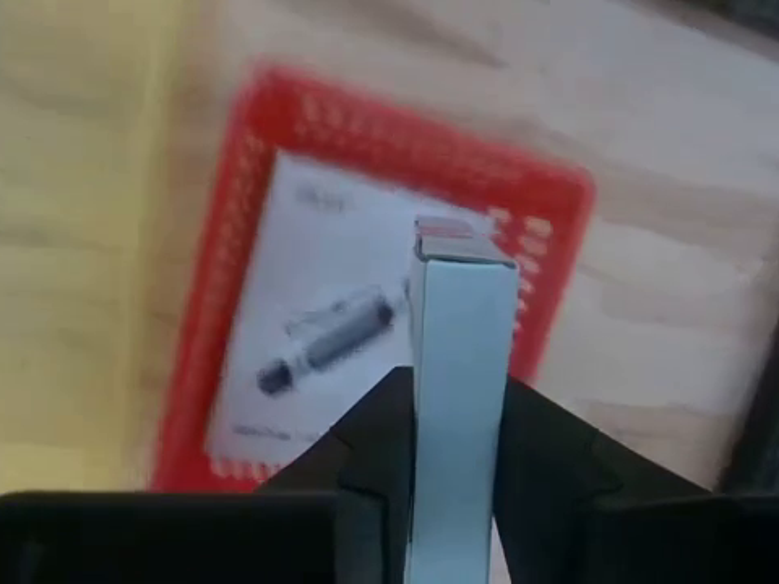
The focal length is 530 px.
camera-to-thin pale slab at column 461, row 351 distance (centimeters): 7.9
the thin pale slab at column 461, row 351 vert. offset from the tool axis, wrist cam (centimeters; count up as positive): 2.0
